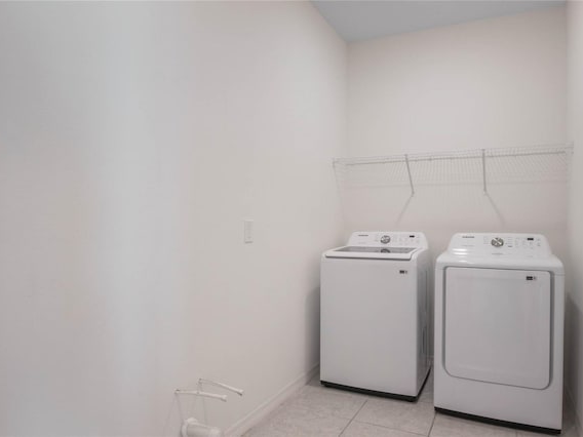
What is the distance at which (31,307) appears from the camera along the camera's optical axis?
1077mm

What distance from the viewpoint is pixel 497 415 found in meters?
2.07

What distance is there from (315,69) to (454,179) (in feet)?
4.23

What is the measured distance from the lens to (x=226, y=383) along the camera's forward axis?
184cm

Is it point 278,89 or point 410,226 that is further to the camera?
point 410,226

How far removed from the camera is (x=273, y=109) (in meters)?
2.25

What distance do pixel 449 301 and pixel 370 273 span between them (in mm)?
477

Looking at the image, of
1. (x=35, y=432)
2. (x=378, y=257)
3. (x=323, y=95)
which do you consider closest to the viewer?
(x=35, y=432)

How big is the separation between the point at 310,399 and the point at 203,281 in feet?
3.85

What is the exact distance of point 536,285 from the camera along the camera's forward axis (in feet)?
6.58

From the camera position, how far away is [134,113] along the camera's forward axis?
138 centimetres

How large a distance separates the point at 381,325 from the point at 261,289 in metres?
0.81

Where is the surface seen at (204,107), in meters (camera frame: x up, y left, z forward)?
(0.48, 0.37, 1.72)

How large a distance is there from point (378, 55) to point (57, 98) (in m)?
2.64

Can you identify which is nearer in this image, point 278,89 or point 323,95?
point 278,89

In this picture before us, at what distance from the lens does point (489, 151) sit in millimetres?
2794

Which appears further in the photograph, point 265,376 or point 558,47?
point 558,47

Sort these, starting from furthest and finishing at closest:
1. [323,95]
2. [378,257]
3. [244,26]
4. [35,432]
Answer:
[323,95]
[378,257]
[244,26]
[35,432]

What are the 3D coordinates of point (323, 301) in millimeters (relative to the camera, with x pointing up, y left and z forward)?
(-537, -212, 2577)

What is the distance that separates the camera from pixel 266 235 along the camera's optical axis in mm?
2165

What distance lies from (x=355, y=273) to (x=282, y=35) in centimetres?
150

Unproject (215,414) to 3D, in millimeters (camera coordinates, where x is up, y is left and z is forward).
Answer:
(-871, 338, 1770)

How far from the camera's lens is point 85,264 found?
1214 mm
